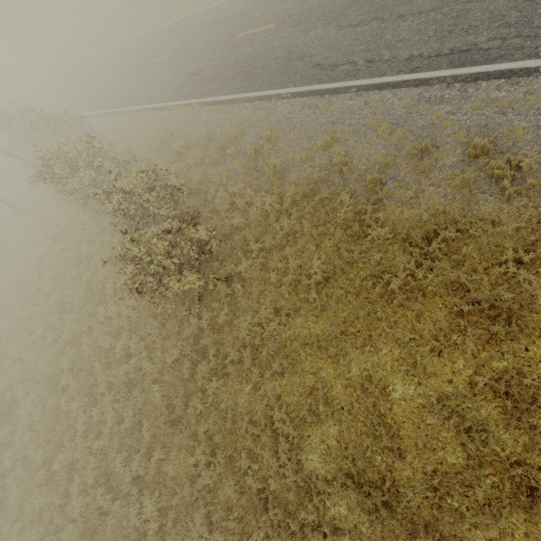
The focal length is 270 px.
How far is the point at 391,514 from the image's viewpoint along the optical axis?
472 centimetres

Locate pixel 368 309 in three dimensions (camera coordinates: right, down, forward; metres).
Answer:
(2.22, 0.88, 6.09)

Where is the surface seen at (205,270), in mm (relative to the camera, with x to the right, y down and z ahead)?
(-2144, 14, 8969)

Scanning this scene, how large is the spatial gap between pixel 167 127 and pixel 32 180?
24.1 feet

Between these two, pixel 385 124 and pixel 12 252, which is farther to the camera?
pixel 12 252

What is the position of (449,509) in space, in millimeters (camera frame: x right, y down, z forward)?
(2956, 3949, 4473)

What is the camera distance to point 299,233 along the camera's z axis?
296 inches

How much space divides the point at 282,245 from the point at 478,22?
762 cm

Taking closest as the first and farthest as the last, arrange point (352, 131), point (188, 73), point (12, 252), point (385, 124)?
point (385, 124) → point (352, 131) → point (188, 73) → point (12, 252)

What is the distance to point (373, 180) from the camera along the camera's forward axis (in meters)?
6.91

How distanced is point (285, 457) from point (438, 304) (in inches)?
172

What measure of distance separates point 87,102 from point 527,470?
28.8 meters

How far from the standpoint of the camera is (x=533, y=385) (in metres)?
4.50

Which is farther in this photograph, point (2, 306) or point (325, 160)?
point (2, 306)

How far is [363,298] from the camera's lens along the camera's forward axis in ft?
20.7

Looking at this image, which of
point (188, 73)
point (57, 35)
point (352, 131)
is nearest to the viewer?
point (352, 131)

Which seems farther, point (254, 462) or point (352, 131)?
point (352, 131)

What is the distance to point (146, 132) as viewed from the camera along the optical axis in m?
14.2

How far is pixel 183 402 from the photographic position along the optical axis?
7.40 metres

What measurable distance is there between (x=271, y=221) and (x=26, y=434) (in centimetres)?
1165

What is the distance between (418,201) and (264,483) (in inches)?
278

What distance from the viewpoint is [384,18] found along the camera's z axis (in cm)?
860

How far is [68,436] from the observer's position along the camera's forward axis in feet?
28.9
